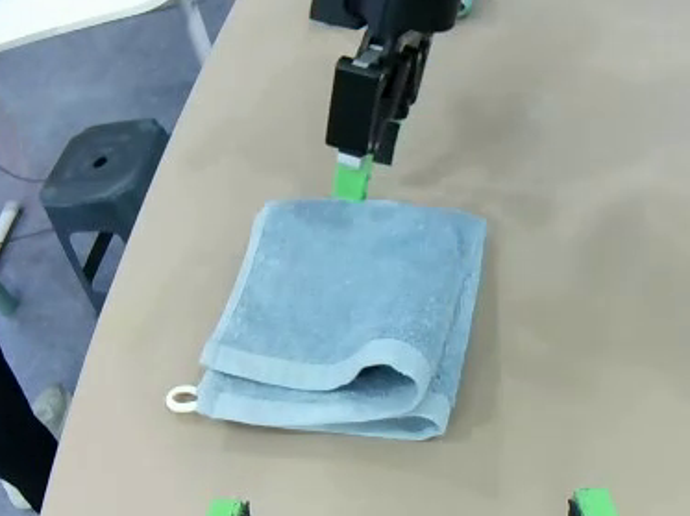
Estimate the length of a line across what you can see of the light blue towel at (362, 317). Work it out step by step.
Actual span ≈ 16.7 cm
Edge pixels: (231, 302), (468, 330)
Span in pixels = √((468 - 231)² + (330 - 302)²) = 239 px
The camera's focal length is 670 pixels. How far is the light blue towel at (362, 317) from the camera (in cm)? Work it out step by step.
Distance from the camera = focal length × actual span / span in pixels = 670 × 16.7 / 239 = 46.8 cm
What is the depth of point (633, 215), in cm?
48.7
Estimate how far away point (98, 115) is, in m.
2.17
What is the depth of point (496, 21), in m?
0.65
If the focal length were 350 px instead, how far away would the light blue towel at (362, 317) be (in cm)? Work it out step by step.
Distance from the camera = focal length × actual span / span in pixels = 350 × 16.7 / 239 = 24.5 cm
